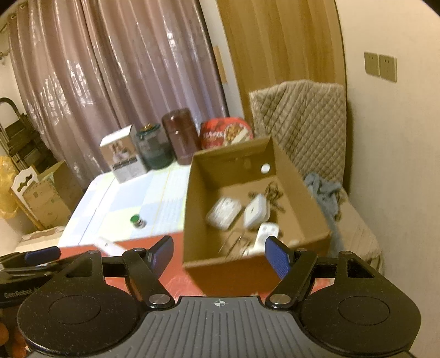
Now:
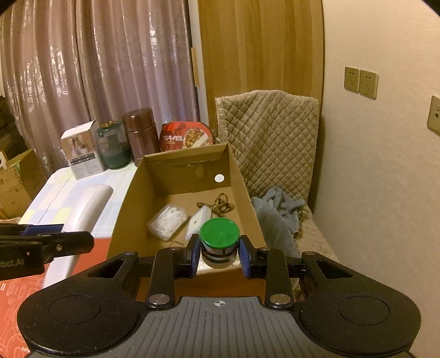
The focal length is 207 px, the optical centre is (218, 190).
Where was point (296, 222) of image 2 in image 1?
[335, 205]
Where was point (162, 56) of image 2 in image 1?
[183, 56]
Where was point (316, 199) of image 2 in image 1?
[350, 181]
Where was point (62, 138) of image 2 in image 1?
[102, 145]
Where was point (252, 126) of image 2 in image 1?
[286, 117]
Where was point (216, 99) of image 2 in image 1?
[250, 94]
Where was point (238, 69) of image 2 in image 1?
[265, 63]
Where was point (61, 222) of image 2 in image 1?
[112, 225]
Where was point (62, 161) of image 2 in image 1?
[94, 168]
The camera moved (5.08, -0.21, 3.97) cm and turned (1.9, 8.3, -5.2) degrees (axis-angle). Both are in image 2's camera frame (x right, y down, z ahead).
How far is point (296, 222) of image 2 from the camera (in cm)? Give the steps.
Same point in image 1: (335, 205)
Lens distortion: too large to triangulate
Estimated depth: about 77.1 cm
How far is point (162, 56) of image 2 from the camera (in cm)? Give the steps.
Same point in image 1: (183, 56)
Lens distortion: too large to triangulate
Estimated depth: about 122.0 cm
